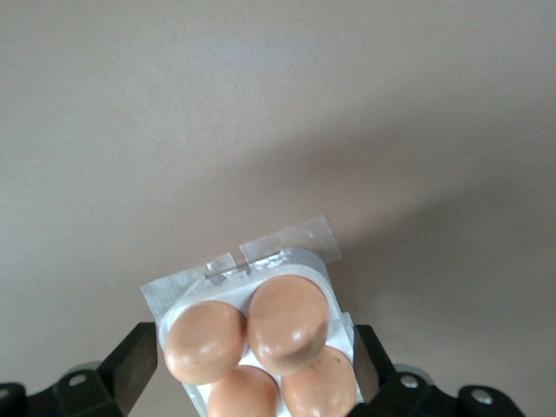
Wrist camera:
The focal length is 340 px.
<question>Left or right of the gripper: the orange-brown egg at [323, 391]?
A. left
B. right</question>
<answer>B</answer>
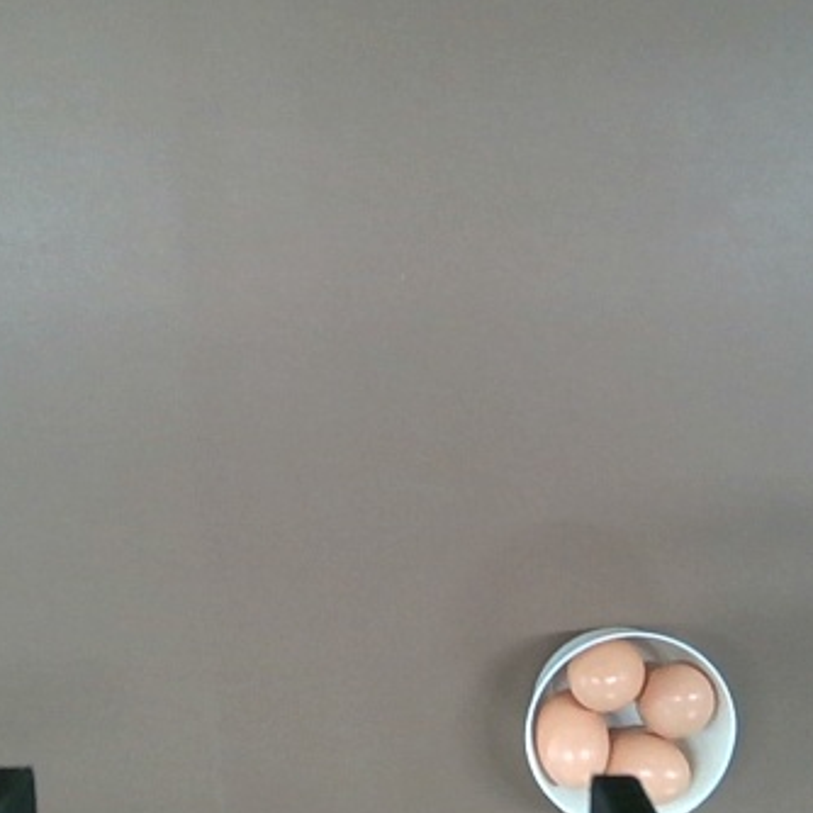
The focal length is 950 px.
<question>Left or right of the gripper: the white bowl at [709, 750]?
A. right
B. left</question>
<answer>A</answer>
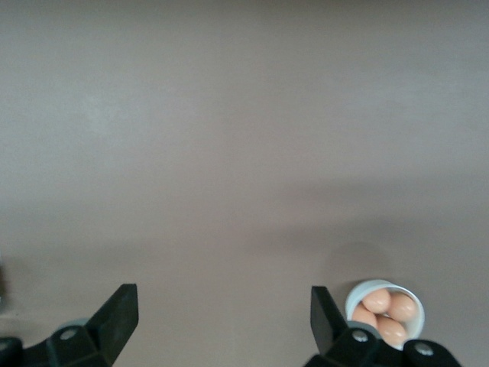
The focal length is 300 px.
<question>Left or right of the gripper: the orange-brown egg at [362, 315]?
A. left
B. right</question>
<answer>B</answer>
